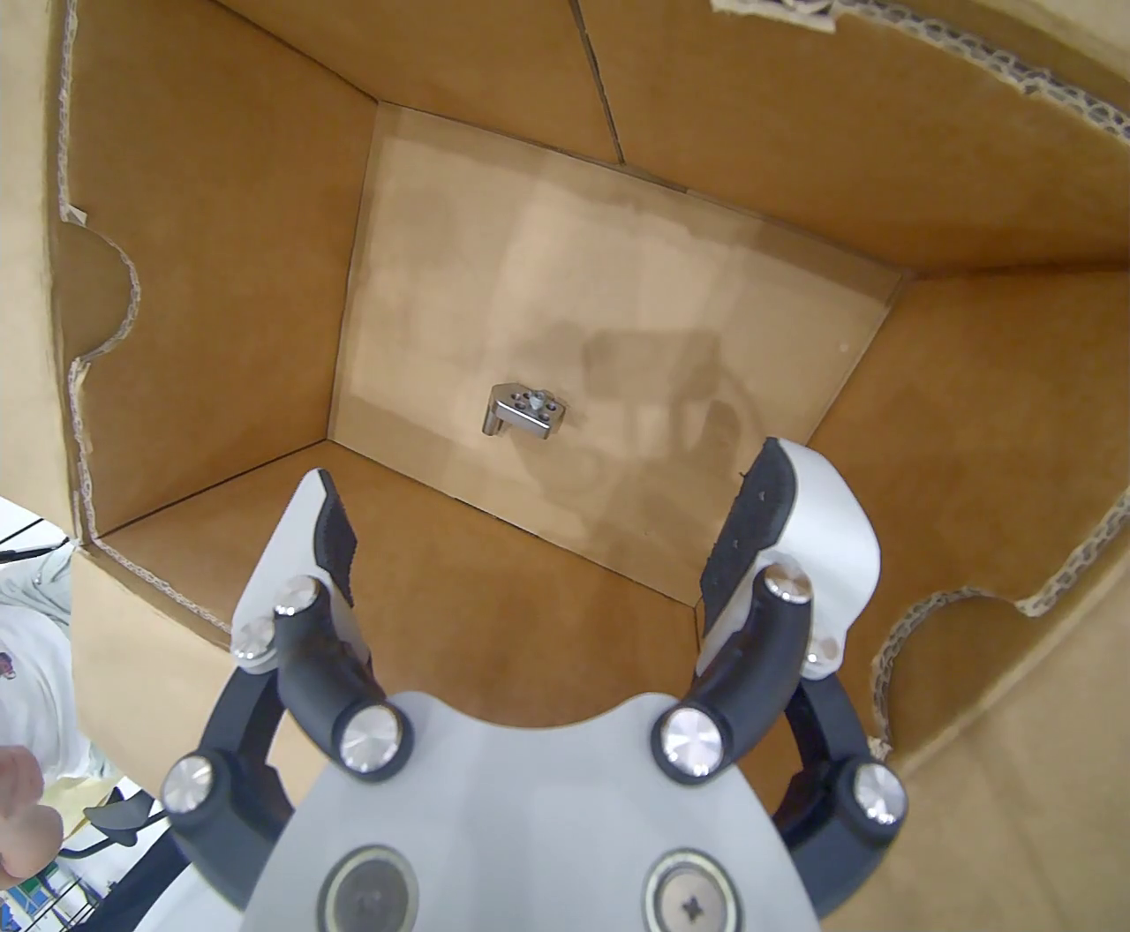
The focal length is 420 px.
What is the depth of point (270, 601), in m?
0.086
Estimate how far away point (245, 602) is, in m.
0.087
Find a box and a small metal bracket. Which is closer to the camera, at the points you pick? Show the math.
Box: at (288, 234), depth ≈ 21.8 cm
Small metal bracket: at (531, 409), depth ≈ 24.8 cm
Depths: 21.8 < 24.8
Answer: box
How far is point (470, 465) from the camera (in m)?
0.287
